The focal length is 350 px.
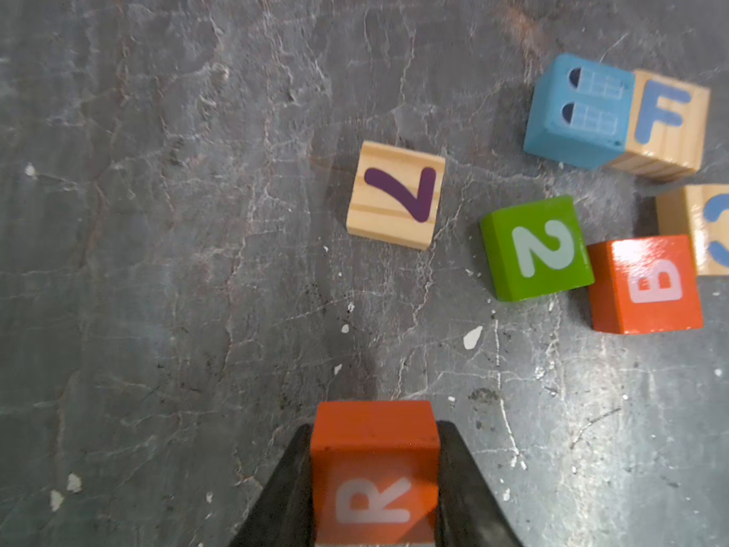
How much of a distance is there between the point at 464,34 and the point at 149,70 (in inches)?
4.99

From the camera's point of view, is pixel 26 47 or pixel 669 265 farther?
pixel 26 47

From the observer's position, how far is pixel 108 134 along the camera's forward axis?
5.31 inches

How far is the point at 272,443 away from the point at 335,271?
0.060 m

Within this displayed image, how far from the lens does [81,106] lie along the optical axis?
136 millimetres

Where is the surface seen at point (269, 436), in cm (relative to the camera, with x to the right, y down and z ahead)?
(-3.3, 5.3, 12.7)

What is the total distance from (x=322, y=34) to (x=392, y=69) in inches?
1.23

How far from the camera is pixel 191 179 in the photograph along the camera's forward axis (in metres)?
0.133

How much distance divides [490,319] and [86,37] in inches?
7.41

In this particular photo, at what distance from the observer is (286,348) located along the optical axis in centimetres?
12.9

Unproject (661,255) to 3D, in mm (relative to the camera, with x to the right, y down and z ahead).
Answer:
(101, -6, 115)

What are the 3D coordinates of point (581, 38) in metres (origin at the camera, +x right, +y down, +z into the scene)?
(0.090, -0.091, 0.136)

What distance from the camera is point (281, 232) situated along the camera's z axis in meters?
0.132

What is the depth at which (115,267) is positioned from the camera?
13.2 cm

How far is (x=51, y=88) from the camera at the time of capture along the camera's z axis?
0.136 metres

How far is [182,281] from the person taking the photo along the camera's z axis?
0.131m

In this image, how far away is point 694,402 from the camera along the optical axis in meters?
0.127

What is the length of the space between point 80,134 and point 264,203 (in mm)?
75

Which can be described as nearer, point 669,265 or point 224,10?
point 669,265

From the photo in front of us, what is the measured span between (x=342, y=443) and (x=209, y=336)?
0.071 m
